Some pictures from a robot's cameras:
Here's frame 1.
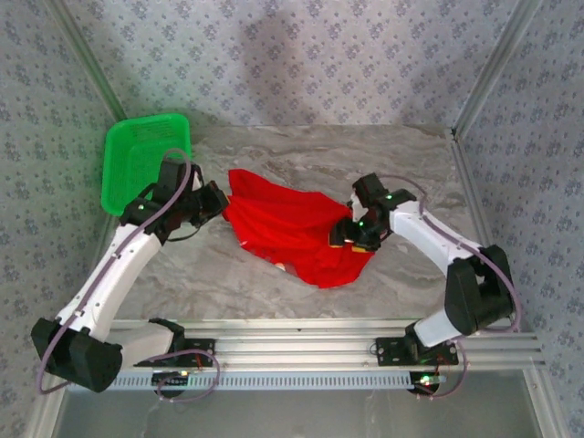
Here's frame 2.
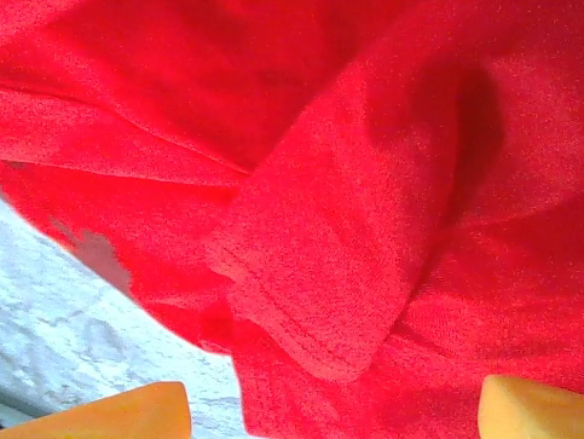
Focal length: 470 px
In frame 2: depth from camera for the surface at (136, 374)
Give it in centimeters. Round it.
Looks like 28 centimetres.
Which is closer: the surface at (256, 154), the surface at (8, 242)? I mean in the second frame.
The nearer one is the surface at (256, 154).
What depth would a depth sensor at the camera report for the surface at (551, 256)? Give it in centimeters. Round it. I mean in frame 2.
Its depth is about 14 centimetres.
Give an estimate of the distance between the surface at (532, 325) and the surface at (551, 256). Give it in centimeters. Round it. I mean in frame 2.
That's roughly 2 centimetres.
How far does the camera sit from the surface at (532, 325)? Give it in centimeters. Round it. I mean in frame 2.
Roughly 14 centimetres from the viewpoint.
